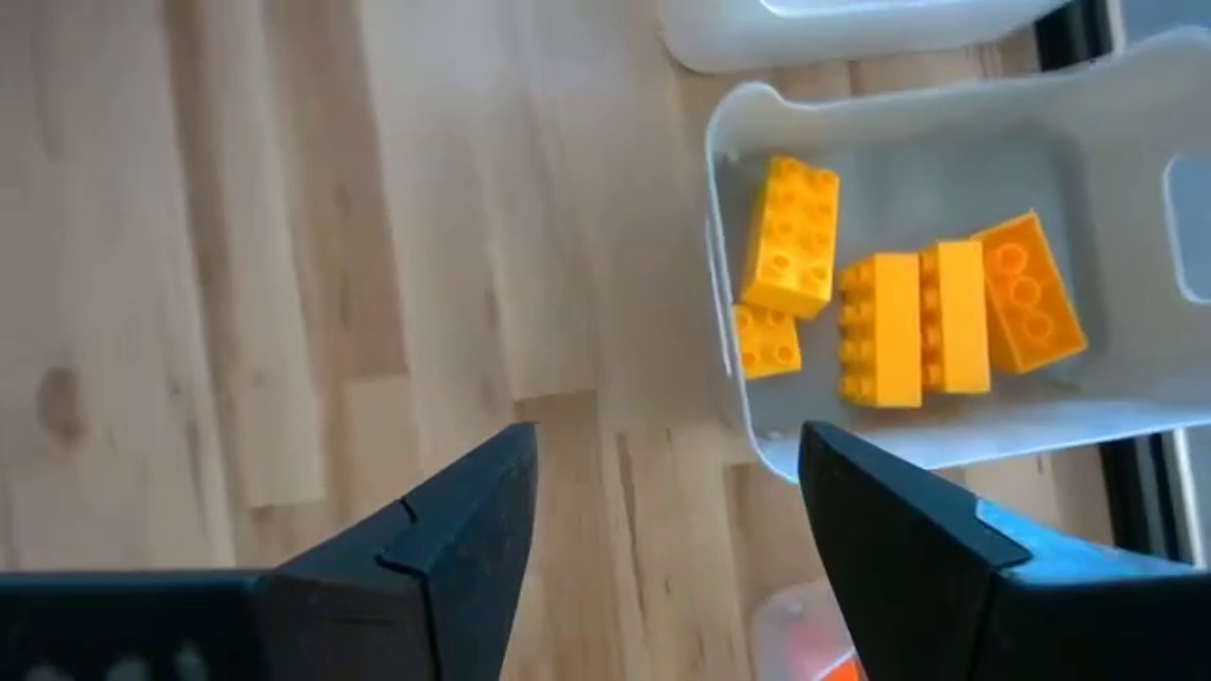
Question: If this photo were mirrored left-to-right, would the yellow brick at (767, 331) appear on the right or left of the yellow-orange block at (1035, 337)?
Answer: Right.

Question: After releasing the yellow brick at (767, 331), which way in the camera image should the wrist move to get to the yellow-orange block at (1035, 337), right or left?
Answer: Right.

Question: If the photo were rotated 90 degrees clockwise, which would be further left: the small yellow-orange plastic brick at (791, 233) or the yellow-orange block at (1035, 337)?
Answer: The yellow-orange block.

